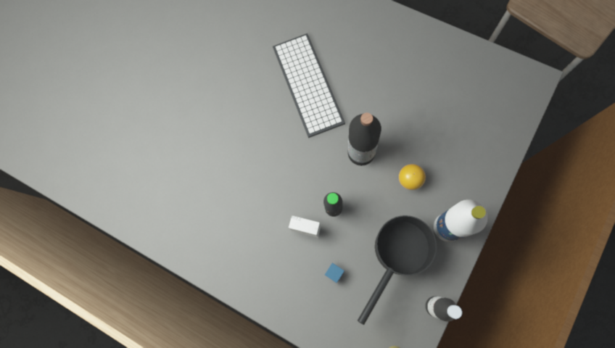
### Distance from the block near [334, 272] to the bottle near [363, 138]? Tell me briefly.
Just about 1.4ft.

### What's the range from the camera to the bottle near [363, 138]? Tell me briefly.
Depth: 3.8ft.

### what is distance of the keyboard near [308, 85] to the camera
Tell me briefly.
Around 4.8ft.

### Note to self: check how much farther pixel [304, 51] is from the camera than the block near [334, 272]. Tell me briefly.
About 0.7ft further away.

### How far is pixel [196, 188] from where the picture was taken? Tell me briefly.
4.7ft, roughly.

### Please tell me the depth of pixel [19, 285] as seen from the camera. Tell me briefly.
About 7.7ft.

